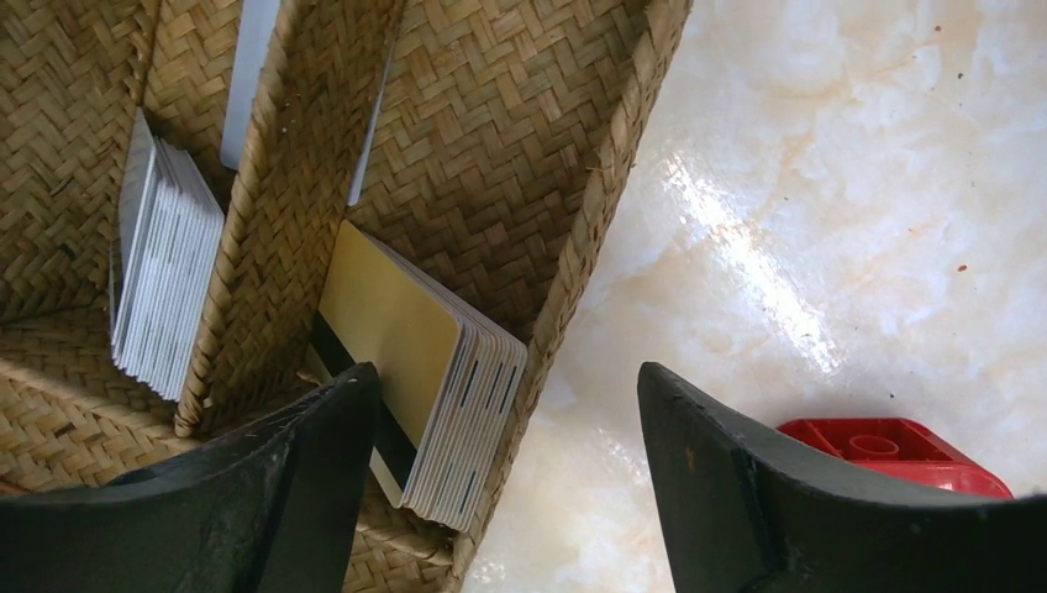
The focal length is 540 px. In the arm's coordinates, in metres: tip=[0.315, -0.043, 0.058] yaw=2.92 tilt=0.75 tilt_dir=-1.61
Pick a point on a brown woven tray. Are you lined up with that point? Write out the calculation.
Brown woven tray: at (525, 79)
Spot straight below the gripper: (509, 373)
Gap right in the image ~ -0.002 m
Gap up in the image ~ 0.089 m
Image right, in the arm's axes = (cos(yaw), sin(yaw)) = (cos(2.92), sin(2.92)) = (-0.976, 0.220)
Image up, in the arm's axes = (-sin(yaw), cos(yaw)) = (-0.220, -0.976)
Move = gap right * image right + gap up * image up = -0.002 * (-0.976, 0.220) + 0.089 * (-0.220, -0.976) = (-0.018, -0.087) m
Goal = tip + move = (0.315, -0.043) + (-0.018, -0.087) = (0.297, -0.130) m
Distance to move = sqrt((-0.018)**2 + (-0.087)**2) = 0.089 m
Lined up (within 0.02 m)? 0.089 >= 0.02, so no
